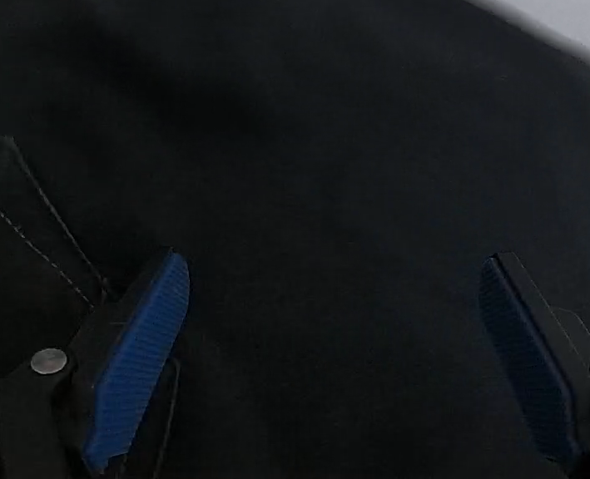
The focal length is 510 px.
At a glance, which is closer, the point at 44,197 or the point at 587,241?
the point at 44,197

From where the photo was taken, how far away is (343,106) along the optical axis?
0.167m

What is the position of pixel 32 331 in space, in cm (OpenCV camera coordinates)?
(-6.5, 2.6, 11.6)

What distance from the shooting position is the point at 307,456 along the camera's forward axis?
12.4 centimetres

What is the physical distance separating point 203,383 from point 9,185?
7.4 cm

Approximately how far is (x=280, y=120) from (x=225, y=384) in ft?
0.268

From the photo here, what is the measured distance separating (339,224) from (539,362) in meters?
0.079

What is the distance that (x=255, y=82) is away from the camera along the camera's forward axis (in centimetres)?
15.8

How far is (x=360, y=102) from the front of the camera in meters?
0.170

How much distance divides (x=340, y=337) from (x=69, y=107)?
10.1 centimetres

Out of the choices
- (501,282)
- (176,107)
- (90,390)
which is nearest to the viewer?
(90,390)

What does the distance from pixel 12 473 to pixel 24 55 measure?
0.416 ft

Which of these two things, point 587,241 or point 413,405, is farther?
point 587,241

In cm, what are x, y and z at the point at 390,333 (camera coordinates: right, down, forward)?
(2.6, 2.7, 14.1)

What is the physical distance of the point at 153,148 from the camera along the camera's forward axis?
14.2 cm

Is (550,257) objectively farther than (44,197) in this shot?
Yes

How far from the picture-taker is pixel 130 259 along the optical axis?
5.06 inches

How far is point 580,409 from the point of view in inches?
2.73

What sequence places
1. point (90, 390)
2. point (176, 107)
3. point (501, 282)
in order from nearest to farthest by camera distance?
point (90, 390)
point (501, 282)
point (176, 107)

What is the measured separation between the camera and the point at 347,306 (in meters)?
0.141

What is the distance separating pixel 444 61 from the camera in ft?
0.621

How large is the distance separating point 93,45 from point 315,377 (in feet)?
0.389

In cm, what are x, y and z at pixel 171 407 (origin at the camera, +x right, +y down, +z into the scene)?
(-3.1, 4.3, 12.0)
